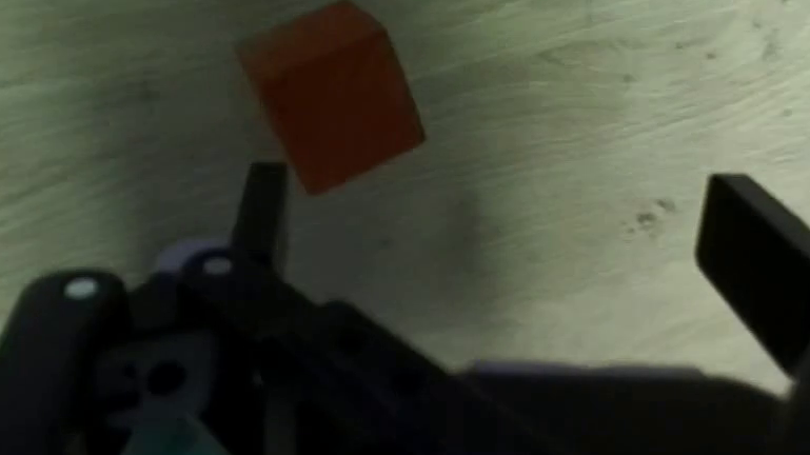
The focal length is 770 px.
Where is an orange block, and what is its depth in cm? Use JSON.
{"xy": [344, 106], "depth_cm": 21.3}
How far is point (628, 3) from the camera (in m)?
0.274
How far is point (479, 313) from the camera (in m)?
0.306
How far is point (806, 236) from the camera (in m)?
0.129
